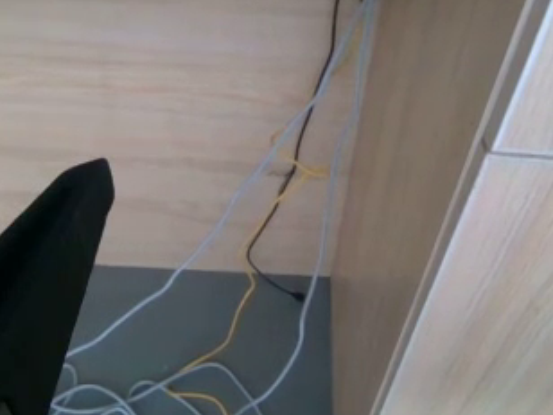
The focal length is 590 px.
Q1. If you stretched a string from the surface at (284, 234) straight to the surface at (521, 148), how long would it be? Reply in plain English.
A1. The surface at (521, 148) lies at a distance from the surface at (284, 234) of about 33.4 inches.

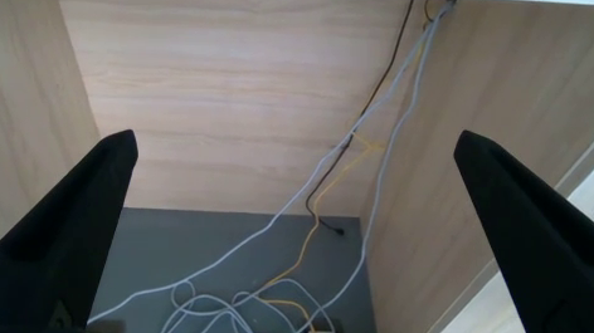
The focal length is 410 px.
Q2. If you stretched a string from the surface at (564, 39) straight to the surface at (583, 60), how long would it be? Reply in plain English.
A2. The surface at (583, 60) lies at a distance from the surface at (564, 39) of about 1.8 inches.

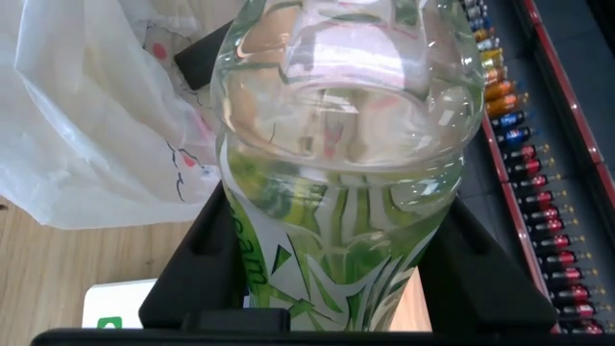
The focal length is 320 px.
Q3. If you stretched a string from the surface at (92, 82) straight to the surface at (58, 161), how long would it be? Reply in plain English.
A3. The surface at (58, 161) lies at a distance from the surface at (92, 82) of about 2.8 inches.

